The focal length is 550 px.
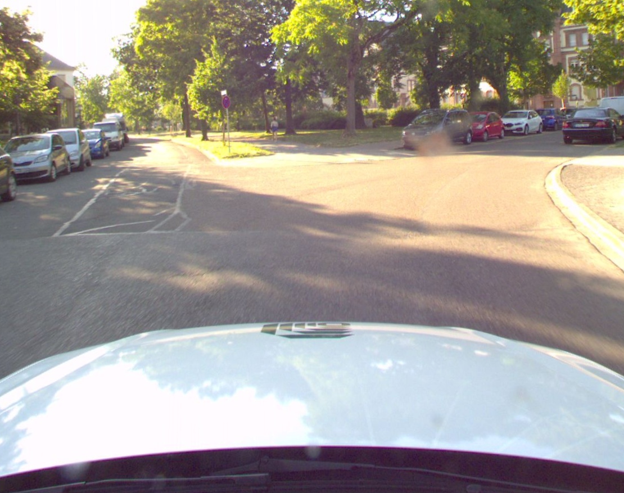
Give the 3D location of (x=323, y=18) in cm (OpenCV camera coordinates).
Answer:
(52, -1017, 2346)

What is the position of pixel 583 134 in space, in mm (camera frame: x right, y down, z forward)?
(10366, -4220, 20770)

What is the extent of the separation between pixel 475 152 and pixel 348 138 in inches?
449

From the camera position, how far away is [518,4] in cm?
4115

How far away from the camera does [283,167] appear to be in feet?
59.0

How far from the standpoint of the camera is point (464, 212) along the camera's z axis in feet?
27.6

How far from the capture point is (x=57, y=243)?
7.12 meters

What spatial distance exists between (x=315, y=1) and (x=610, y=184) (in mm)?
17891

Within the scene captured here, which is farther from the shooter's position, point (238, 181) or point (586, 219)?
point (238, 181)

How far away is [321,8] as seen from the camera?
23.4 meters

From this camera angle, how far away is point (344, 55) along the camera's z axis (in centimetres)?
3446

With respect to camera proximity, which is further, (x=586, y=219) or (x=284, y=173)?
(x=284, y=173)

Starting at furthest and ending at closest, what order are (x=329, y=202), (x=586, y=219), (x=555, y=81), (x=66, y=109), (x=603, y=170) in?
1. (x=555, y=81)
2. (x=66, y=109)
3. (x=603, y=170)
4. (x=329, y=202)
5. (x=586, y=219)

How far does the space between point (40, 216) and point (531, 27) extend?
37.9 metres

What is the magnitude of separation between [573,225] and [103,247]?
6.05 m

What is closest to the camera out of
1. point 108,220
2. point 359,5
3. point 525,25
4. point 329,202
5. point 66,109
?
point 108,220

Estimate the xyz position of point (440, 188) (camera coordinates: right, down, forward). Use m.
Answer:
(2.56, -1.18, 11.06)

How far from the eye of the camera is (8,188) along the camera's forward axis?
12071 mm

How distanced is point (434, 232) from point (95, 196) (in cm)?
791

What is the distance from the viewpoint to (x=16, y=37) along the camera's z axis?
21.9 metres

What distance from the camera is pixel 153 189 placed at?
12467 millimetres

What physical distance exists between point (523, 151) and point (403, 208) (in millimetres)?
11820

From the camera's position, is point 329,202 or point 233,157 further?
point 233,157
